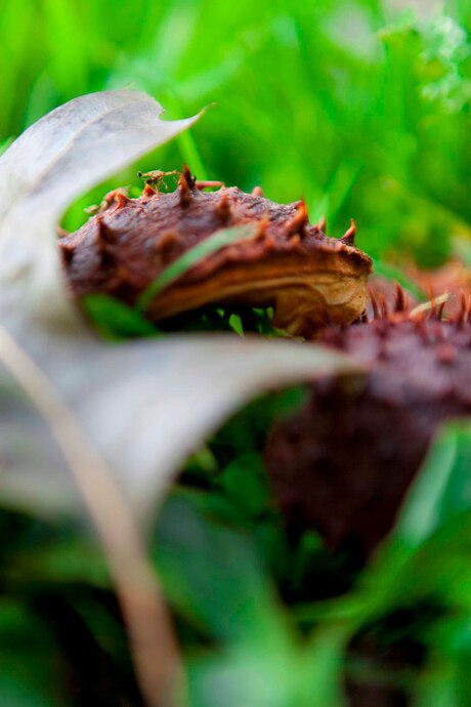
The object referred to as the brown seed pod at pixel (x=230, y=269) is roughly 0.05 m long.
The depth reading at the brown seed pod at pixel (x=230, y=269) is 0.17 m.
